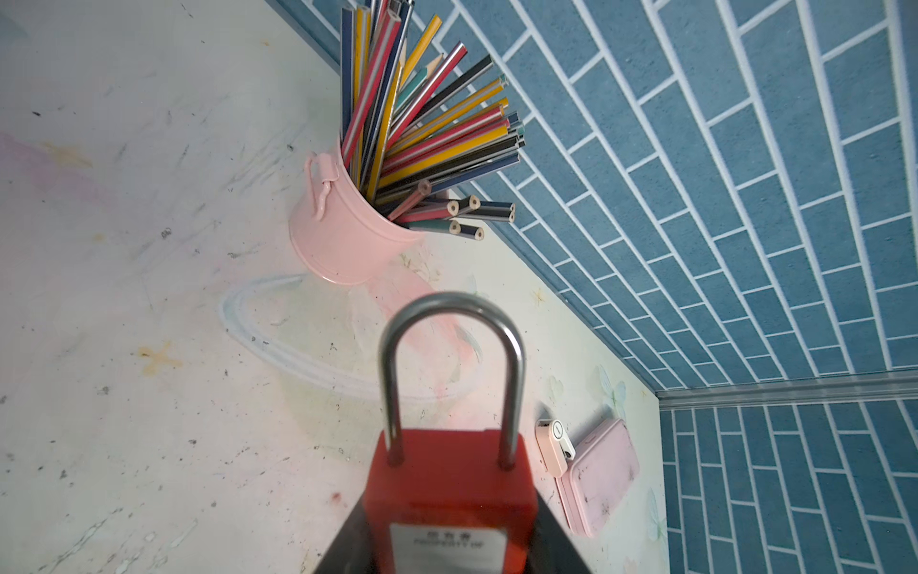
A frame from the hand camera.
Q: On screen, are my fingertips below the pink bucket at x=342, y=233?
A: yes
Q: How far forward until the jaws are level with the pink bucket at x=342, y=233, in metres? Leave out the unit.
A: 0.183
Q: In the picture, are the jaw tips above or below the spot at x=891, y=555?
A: above
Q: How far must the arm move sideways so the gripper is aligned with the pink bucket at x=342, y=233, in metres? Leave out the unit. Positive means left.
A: 0.076
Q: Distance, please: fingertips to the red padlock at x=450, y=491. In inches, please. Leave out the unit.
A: 1.1
